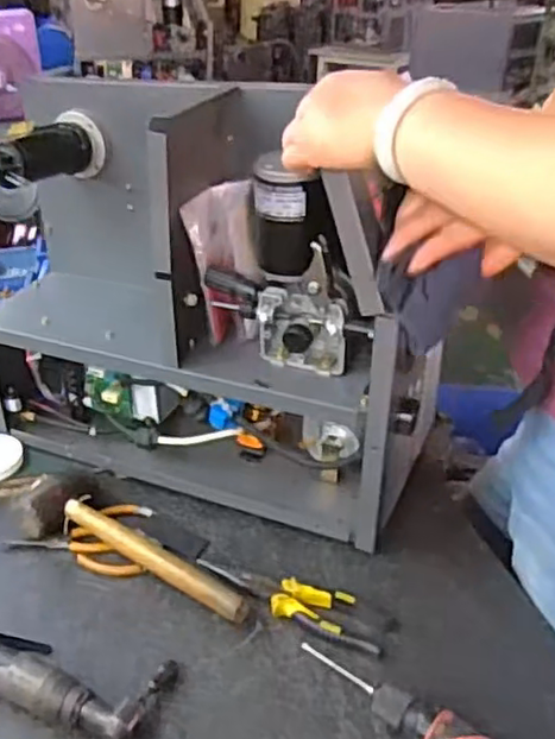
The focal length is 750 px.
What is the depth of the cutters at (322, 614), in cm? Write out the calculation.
Endpoints: (240, 576), (387, 632)
True span ≈ 15.5 cm
Apparent span = √((387 − 240)² + (632 − 576)²) = 157 px
Depth = focal length × true span ÷ apparent span = 750 × 15.5 ÷ 157 = 74.0 cm
